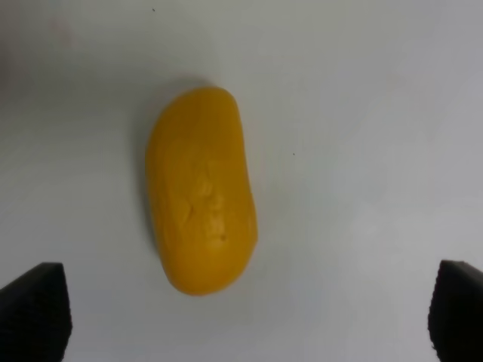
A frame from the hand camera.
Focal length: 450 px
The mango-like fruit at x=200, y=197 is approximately 5cm in width.
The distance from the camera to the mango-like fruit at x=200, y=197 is 23cm.
